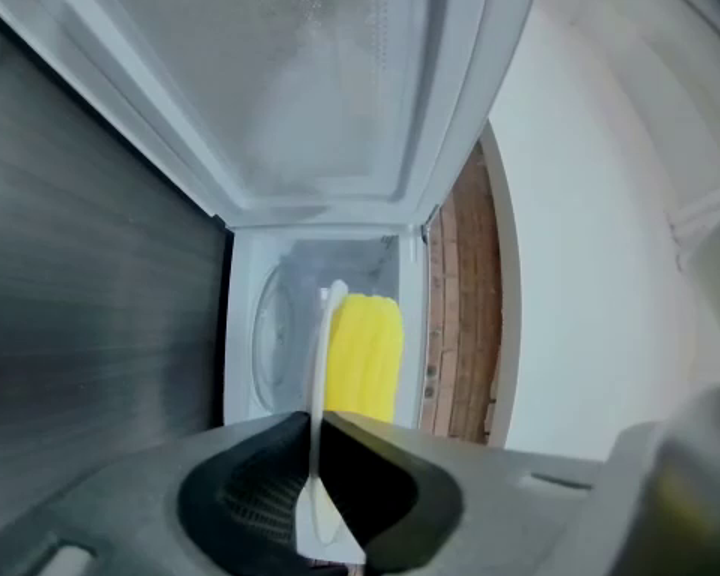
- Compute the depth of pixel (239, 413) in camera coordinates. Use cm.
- Looks like 22.6 cm.
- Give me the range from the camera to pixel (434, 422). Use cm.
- The camera is 69.4 cm from pixel (434, 422).
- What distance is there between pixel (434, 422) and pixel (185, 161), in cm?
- My estimate is 88.1 cm.
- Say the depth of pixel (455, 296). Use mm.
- Maybe 750 mm.
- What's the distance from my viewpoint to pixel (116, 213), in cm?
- Roughly 10.3 cm.
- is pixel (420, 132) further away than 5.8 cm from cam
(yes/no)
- Yes
